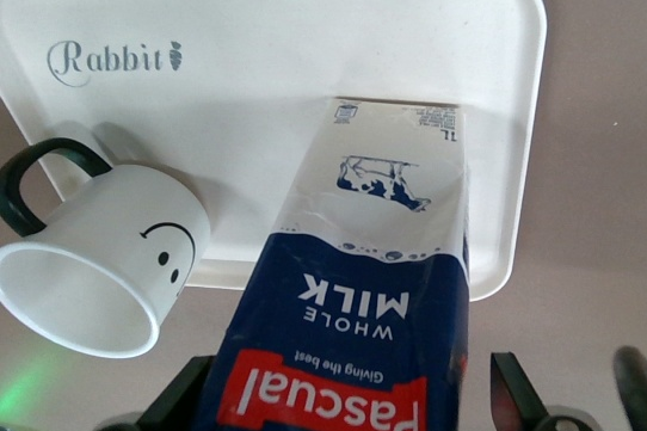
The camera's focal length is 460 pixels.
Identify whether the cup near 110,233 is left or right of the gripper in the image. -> Confirmed: left.
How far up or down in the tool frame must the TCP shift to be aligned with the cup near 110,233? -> The gripper's vertical error to the cup near 110,233, expressed in its own frame, is 2.8 cm up.
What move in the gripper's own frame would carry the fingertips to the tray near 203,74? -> 8.9 cm left, 11.4 cm up and 10.8 cm forward in the hand's frame.
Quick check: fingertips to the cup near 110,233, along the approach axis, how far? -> Approx. 8.8 cm.
